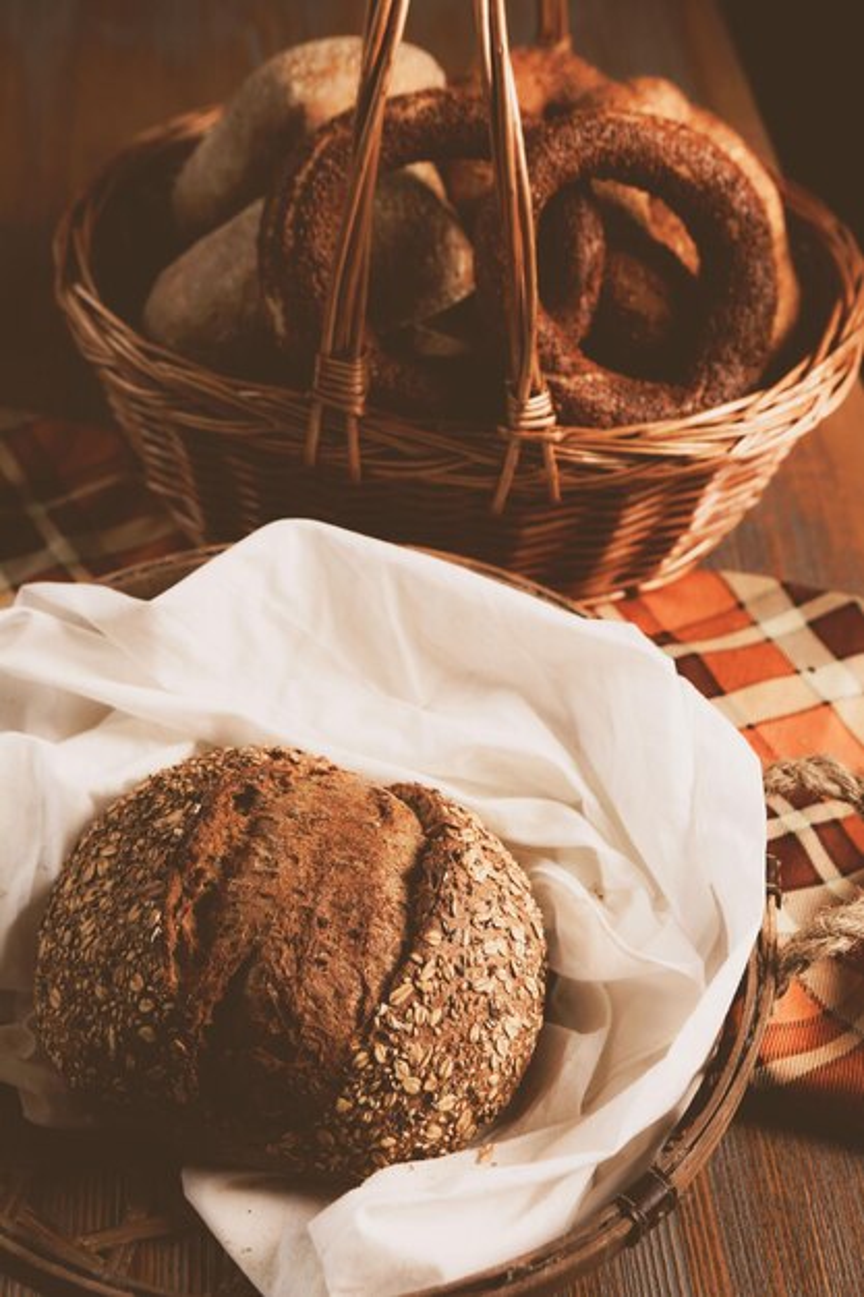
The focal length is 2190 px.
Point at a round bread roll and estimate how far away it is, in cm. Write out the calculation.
Location: (293, 964)
Edge pixels: (44, 931), (541, 1001)
Span in pixels = √((541 − 44)² + (1001 − 931)²) = 502 px
Physical span ≈ 18.2 cm
Depth = focal length × physical span / span in pixels = 2190 × 18.2 / 502 = 79.4 cm
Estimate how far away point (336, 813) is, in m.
0.827
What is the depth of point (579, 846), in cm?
87.8
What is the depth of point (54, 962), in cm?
81.3
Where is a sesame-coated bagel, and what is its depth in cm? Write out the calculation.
Location: (717, 247)
Edge pixels: (614, 114), (688, 413)
Span in pixels = √((688 − 614)² + (413 − 114)²) = 308 px
Physical span ≈ 14.2 cm
Depth = focal length × physical span / span in pixels = 2190 × 14.2 / 308 = 101.0 cm
